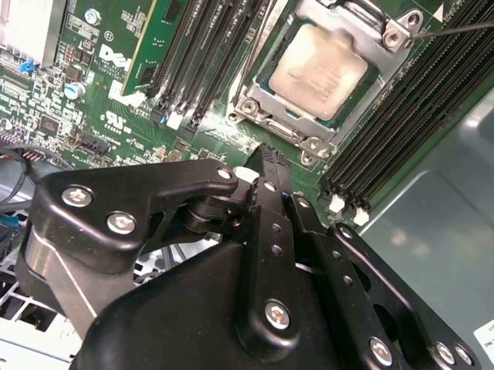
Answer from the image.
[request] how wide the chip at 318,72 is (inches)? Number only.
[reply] 1.7
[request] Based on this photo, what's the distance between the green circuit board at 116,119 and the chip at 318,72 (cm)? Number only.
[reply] 12.7
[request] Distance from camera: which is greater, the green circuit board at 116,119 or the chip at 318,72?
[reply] green circuit board
